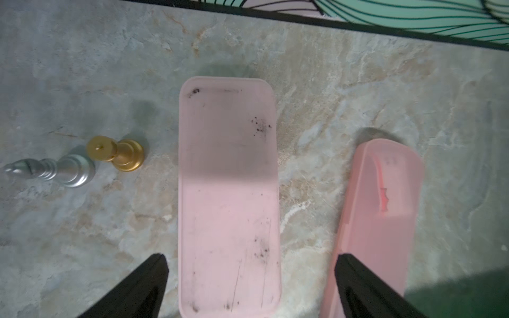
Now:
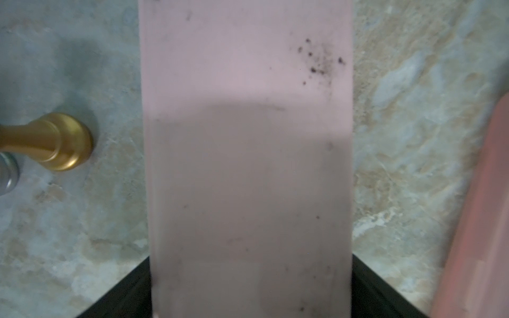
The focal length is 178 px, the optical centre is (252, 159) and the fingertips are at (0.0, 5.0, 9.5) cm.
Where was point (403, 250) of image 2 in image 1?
[315, 223]
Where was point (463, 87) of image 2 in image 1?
[340, 139]
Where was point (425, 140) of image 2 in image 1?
[324, 165]
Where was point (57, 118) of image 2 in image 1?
[130, 141]
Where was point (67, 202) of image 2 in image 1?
[123, 191]
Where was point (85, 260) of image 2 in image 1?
[130, 228]
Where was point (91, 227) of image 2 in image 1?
[137, 207]
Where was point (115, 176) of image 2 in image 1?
[156, 176]
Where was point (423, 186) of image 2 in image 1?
[324, 188]
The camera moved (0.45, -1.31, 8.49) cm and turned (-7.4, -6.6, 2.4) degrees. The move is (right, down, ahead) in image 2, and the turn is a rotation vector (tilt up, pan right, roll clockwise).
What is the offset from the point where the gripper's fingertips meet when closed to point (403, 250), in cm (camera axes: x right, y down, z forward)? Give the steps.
Same point in image 1: (315, 223)
Lens distortion: small
With the camera's turn undone = (315, 223) rotated by (7.4, 6.6, -2.4) degrees = (339, 197)
Parallax in x = 339 - 403 = -64 px
Pixels from centre = 339 - 252 = 87 px
Depth = (focal length × move right - pixels from centre × move ahead) / parallax = (178 × 0.45 - 87 × 8.49) / (-64) = (80.1 - 738.63) / (-64) = -658.53 / (-64) = 10.3 cm
Right of the camera ≈ 8.8 cm
Down from the camera ≈ 4.9 cm
Offset = (right, down, depth) - fingertips = (8.8, 4.9, 10.3) - (0.0, 5.0, 9.5) = (8.8, -0.1, 0.8) cm
Between the fingers? no
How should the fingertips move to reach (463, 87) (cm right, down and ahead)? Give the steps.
Same point in image 1: (340, 139)
Lens distortion: small
With the camera's turn undone = (340, 139) rotated by (7.4, 6.6, -2.4) degrees = (368, 108)
Parallax in x = 368 - 463 = -95 px
Pixels from centre = 368 - 252 = 116 px
Depth = (focal length × move right - pixels from centre × move ahead) / parallax = (178 × 0.45 - 116 × 8.49) / (-95) = (80.1 - 984.84) / (-95) = -904.74 / (-95) = 9.5 cm
Right of the camera ≈ 11.3 cm
Down from the camera ≈ -3.7 cm
Offset = (right, down, depth) - fingertips = (11.3, -3.7, 9.5) - (0.0, 5.0, 9.5) = (11.3, -8.7, 0.0) cm
Between the fingers? no
